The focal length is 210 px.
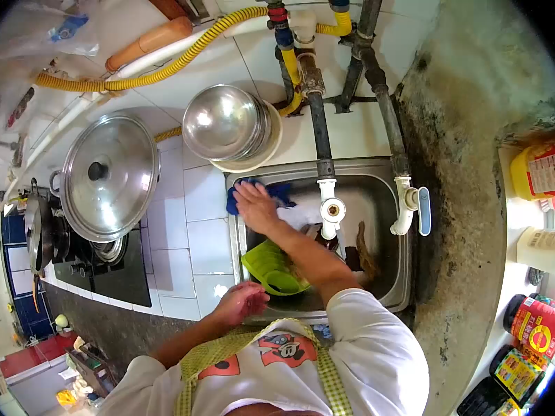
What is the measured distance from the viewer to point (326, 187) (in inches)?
11.81

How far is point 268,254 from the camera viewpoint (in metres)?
0.583

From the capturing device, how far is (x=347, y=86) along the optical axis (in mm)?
434

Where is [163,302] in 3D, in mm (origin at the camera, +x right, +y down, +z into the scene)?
(-371, 309, 574)

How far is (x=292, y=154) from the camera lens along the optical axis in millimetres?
541

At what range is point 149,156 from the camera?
0.388m

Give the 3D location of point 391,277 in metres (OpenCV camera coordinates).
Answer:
(0.356, 0.208, 0.566)

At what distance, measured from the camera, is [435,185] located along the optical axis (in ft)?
1.231

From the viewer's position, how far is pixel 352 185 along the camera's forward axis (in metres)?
0.637

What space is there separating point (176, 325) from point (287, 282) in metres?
0.323

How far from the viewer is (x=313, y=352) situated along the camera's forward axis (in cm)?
22.1

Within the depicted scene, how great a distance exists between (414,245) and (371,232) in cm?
16.2

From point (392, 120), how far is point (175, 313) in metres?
0.740

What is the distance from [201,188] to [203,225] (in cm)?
10.4

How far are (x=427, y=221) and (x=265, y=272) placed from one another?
40.9cm

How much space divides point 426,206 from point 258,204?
1.228 feet

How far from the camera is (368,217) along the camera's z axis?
0.631 m

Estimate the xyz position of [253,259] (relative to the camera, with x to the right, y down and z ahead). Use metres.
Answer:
(-0.059, 0.128, 0.520)
